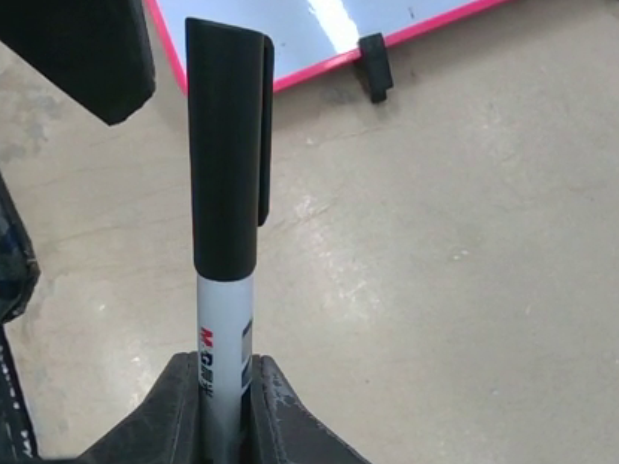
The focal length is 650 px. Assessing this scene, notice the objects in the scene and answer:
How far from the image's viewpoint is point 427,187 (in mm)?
373

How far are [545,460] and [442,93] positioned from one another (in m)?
0.206

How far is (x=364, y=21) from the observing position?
1.227 feet

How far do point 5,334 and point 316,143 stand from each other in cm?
22.5

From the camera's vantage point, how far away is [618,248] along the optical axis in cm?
34.5

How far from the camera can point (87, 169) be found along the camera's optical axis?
41.4cm

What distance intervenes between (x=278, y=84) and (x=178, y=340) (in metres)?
0.158

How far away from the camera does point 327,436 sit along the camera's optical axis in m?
0.092

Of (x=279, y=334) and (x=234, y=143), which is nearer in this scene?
(x=234, y=143)

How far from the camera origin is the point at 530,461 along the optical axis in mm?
316

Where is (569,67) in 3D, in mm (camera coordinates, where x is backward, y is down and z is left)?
(-384, -92, -144)

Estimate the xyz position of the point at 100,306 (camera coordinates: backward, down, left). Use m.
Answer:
(-0.378, 0.045, 0.126)

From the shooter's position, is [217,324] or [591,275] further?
[591,275]

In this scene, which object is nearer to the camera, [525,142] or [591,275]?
[591,275]

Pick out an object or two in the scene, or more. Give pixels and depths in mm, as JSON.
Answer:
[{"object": "capped marker", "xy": [224, 325], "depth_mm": 110}, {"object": "cap", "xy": [225, 145], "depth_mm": 97}]

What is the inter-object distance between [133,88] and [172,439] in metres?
0.069

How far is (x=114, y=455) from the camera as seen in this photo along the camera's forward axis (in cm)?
8.1

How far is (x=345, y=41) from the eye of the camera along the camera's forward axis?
375 mm
